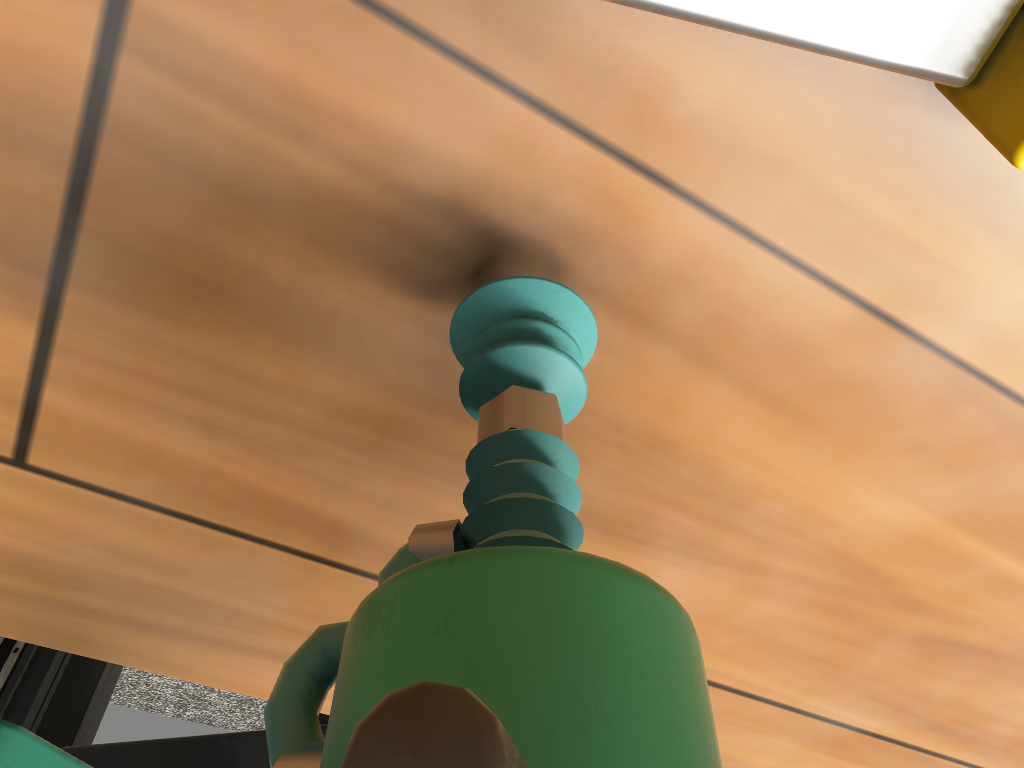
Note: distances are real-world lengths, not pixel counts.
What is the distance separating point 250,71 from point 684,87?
2.59 inches

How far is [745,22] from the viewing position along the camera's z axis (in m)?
0.094

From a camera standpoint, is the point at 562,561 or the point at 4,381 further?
the point at 4,381

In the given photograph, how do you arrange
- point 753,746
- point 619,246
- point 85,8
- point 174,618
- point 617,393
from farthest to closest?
point 753,746 > point 174,618 > point 617,393 > point 619,246 > point 85,8

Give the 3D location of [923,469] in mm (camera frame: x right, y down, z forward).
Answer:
(97, 20, 174)

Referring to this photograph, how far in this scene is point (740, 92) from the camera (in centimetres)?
11.3

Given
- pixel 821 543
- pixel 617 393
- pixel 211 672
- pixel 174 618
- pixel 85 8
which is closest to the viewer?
pixel 85 8

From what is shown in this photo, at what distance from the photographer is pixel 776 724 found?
277 mm

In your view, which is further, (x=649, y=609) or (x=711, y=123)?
(x=711, y=123)

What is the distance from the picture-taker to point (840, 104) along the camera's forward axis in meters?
0.114

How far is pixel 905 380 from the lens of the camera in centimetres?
15.4

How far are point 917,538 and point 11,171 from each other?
0.708 ft

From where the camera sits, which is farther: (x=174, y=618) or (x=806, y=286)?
(x=174, y=618)

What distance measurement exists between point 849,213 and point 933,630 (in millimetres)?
161

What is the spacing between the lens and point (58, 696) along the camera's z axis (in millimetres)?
674

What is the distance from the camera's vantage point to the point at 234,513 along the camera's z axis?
0.623ft

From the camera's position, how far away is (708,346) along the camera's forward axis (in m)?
0.148

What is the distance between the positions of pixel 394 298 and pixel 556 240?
3.3 centimetres

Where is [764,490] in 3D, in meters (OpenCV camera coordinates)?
(0.062, 0.026, 0.180)

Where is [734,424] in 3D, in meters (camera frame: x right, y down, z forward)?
(0.049, 0.009, 0.164)

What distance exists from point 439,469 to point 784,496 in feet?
0.278

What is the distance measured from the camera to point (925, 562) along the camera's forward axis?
0.658ft

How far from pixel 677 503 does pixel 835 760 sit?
0.193m
